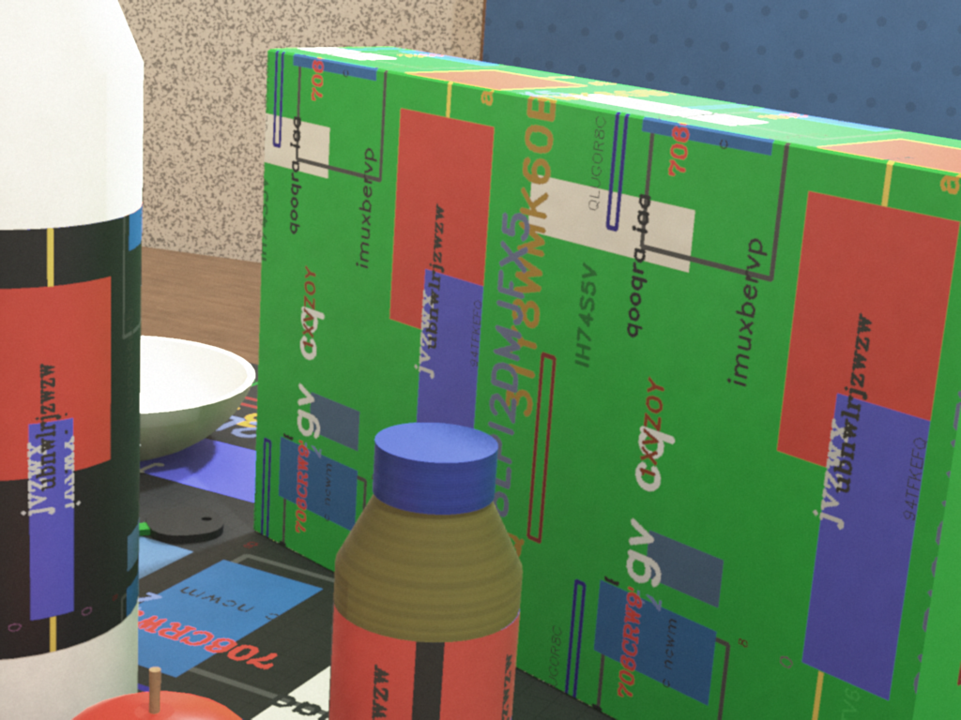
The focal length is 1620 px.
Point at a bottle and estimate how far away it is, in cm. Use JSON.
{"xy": [427, 586], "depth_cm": 38.1}
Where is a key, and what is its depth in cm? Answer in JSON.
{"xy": [182, 525], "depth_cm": 59.5}
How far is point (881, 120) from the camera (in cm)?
143.8
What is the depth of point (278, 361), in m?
0.576
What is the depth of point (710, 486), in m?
0.440
